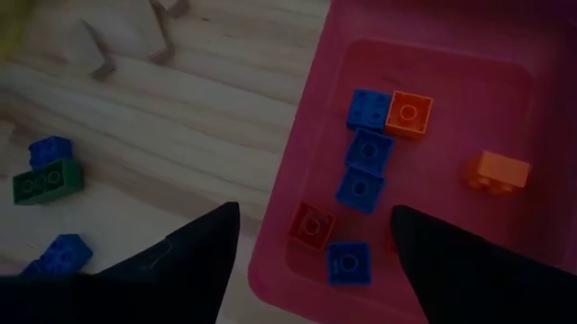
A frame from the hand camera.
### Does dragging the green brick seen at 47,184 leftward take it away from the middle of the image?
A) no B) yes
B

### After applying np.flipud to the image, which would appear lower, the blue brick seen at 347,253 or the plain tan wooden block seen at 88,59?
A) the plain tan wooden block B) the blue brick
A

### A card covers exactly one half of the image, right or left. Which half must it be if the plain tan wooden block seen at 88,59 is showing?
A) left B) right
B

### With 12 o'clock as straight ahead, which is closer to the direction of the green brick seen at 47,184 for a viewer at the camera looking where it looks: 3 o'clock or 9 o'clock?
A) 3 o'clock B) 9 o'clock
B

### Ranking the objects by how close they appear to the image's bottom edge, closest first, does the green brick seen at 47,184 rank above the blue brick seen at 347,253?
A) no B) yes
A

